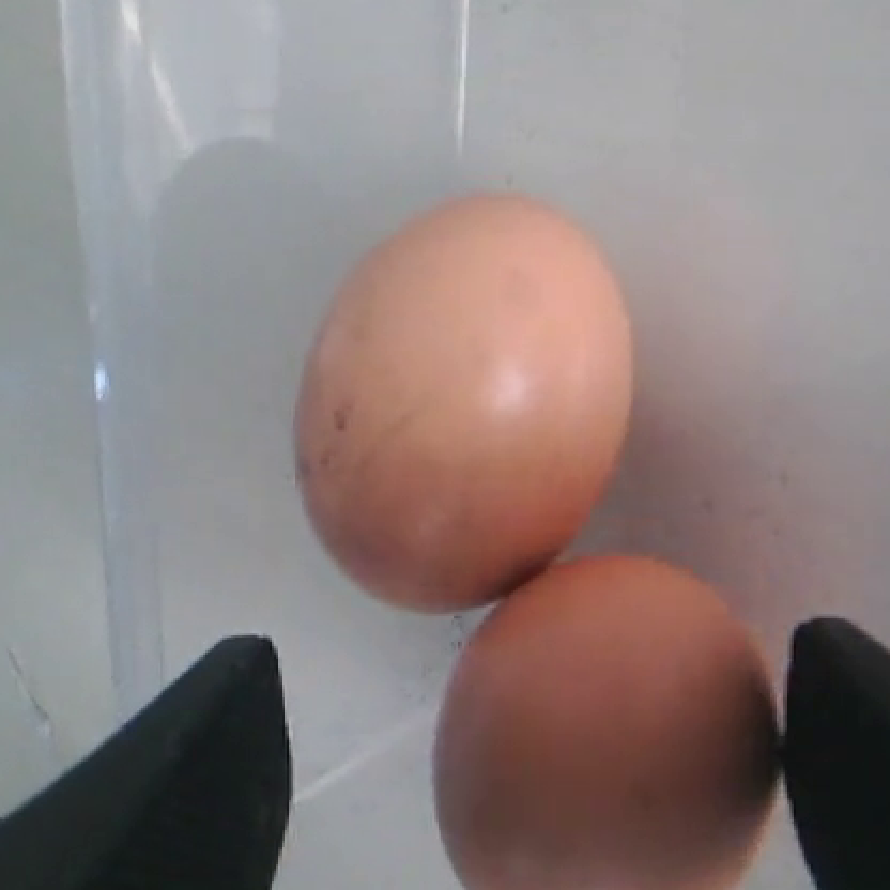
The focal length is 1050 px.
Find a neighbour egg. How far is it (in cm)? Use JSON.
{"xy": [463, 403], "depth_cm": 11.8}
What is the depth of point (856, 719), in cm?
9.7
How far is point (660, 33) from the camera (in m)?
0.140
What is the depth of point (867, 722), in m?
0.095
